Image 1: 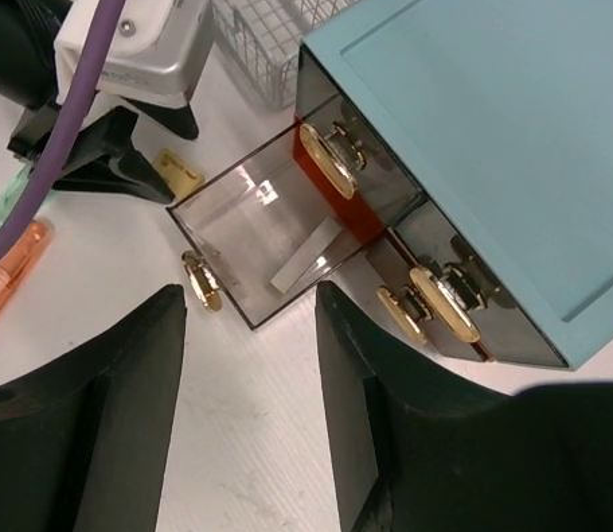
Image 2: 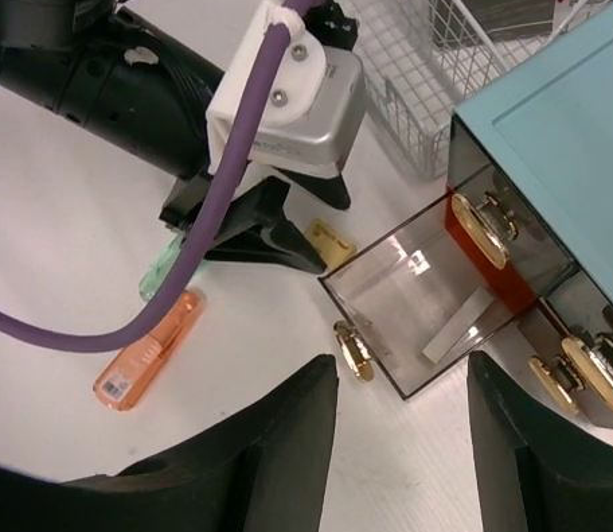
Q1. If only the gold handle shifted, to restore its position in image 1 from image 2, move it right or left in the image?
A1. Left

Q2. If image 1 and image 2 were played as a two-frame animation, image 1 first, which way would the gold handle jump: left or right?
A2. Right

